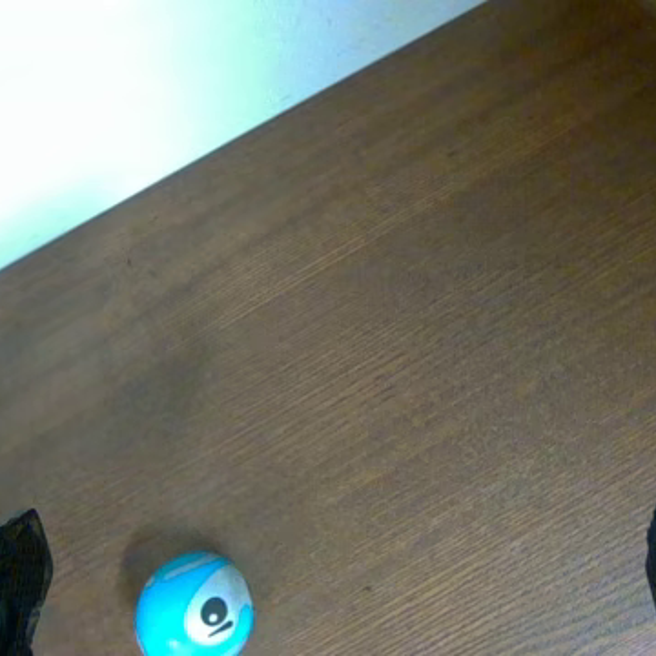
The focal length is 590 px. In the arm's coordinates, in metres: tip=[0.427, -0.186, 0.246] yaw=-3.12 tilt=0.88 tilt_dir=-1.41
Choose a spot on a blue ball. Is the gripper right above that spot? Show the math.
Blue ball: at (197, 613)
Going straight down, the gripper lands at: (408, 584)
Offset right in the picture ≈ -0.097 m
Offset up in the picture ≈ -0.015 m
Picture right, in the arm's axes = (cos(yaw), sin(yaw)) = (cos(-3.12), sin(-3.12)) = (-1.000, -0.022)
Picture up, in the arm's axes = (-sin(yaw), cos(yaw)) = (0.022, -1.000)
Move = offset right × picture right + offset up × picture up = -0.097 × (-1.000, -0.022) + (-0.015) × (0.022, -1.000) = (0.097, 0.017) m
Target = tip + move = (0.427, -0.186) + (0.097, 0.017) = (0.524, -0.169) m
Distance to move = √(0.097² + 0.017²) = 0.098 m
Lined up (within 0.02 m)? 0.098 ≥ 0.02, so no
